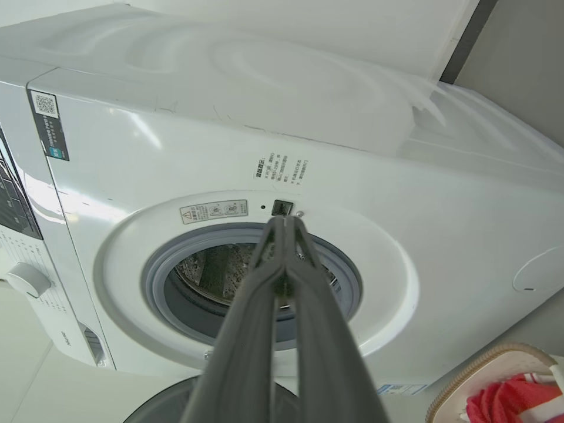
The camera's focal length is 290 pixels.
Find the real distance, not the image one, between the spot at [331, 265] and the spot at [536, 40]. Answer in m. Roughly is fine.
0.63 meters.
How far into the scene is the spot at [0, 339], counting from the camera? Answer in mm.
1014 millimeters.
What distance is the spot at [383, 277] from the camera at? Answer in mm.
429 millimeters.
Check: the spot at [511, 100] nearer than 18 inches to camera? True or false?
False.
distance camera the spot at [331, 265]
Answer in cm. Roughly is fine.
40 centimeters.
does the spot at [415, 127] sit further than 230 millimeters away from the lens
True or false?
True.
